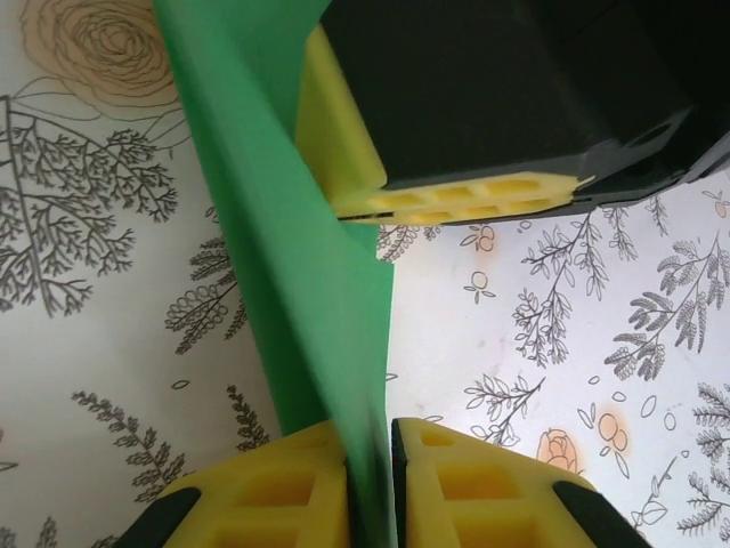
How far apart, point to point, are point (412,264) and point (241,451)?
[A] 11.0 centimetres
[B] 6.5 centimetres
B
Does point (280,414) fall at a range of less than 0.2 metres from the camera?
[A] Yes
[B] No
A
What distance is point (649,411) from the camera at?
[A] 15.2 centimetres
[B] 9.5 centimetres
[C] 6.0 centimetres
A
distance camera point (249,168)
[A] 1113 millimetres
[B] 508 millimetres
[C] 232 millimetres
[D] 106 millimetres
D
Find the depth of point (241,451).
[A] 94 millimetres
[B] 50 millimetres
A
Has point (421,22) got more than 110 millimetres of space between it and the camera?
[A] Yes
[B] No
B
